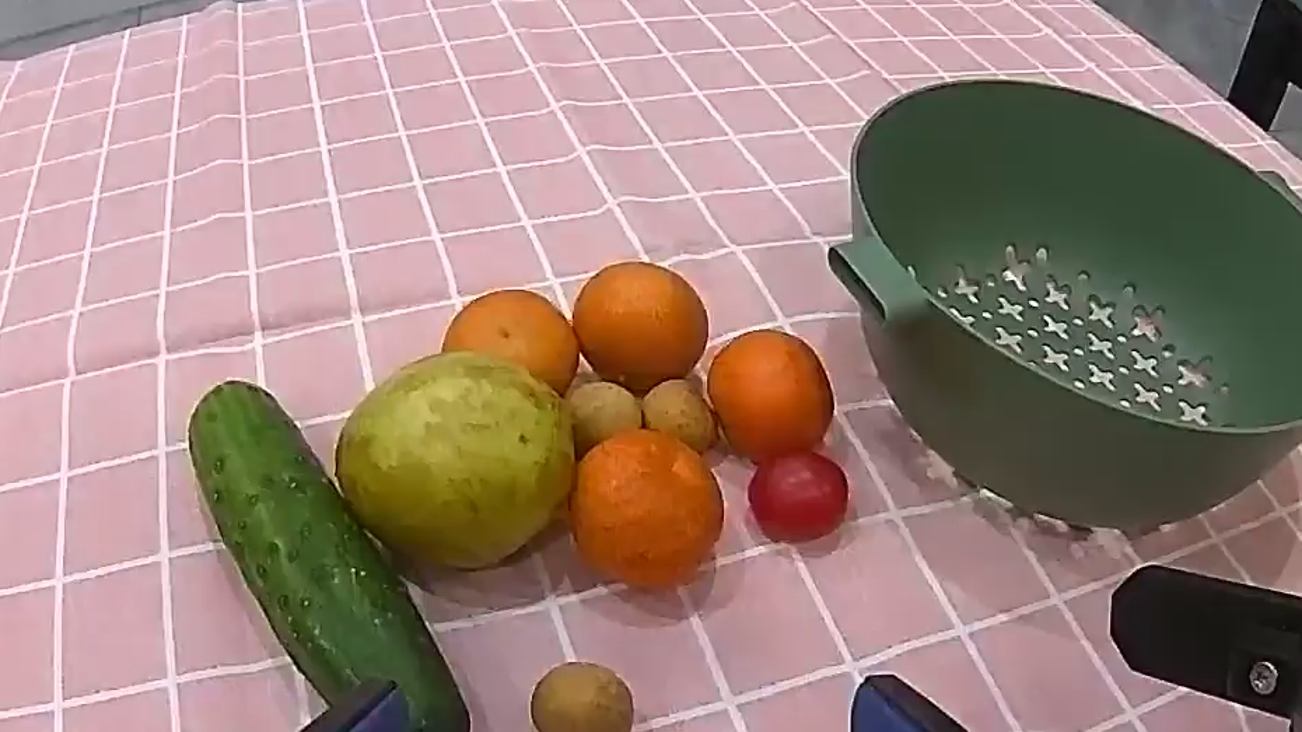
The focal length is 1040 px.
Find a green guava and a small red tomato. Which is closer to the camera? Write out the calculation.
Green guava: at (458, 461), depth ≈ 27.8 cm
Small red tomato: at (797, 496), depth ≈ 31.8 cm
Comparison: 27.8 < 31.8
Closer: green guava
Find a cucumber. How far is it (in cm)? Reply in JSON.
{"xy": [325, 582], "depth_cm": 26.9}
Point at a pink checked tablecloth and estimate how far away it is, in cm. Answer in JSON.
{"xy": [66, 300], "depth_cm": 39.6}
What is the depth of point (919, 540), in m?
0.33
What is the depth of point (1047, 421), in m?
0.28
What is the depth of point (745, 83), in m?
0.54
